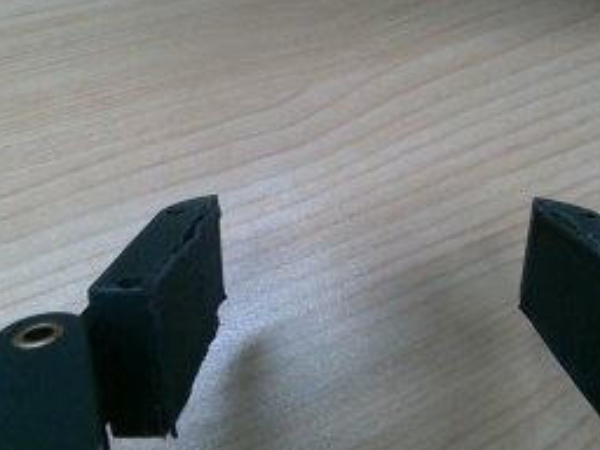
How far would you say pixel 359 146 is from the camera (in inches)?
5.79

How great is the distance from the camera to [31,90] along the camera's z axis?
0.171m

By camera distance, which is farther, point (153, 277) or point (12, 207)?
point (12, 207)

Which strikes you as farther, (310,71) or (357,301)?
(310,71)

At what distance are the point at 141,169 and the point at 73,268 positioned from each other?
34 mm

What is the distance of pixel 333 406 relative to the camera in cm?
10.8

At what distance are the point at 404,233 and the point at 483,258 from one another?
0.021 m

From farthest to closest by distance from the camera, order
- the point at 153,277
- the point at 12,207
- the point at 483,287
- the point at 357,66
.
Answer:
the point at 357,66
the point at 12,207
the point at 483,287
the point at 153,277

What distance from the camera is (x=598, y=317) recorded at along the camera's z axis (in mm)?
73

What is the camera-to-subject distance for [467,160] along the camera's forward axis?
0.463 ft

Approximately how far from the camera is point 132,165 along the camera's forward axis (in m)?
0.150

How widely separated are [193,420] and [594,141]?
5.08 inches

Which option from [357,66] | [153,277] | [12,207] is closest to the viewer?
[153,277]

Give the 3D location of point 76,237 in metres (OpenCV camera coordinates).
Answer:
(-0.059, 0.003, 0.137)

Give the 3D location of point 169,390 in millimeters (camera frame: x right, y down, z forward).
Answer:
(-18, 23, 72)

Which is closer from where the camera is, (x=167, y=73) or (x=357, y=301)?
(x=357, y=301)

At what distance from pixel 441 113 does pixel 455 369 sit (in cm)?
7.8

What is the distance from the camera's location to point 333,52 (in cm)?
17.0

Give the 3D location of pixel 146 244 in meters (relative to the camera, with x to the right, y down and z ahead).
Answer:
(-0.023, 0.003, 0.079)

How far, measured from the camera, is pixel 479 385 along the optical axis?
0.108 m

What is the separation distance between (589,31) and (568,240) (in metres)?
0.125

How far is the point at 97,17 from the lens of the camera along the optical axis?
0.629 feet
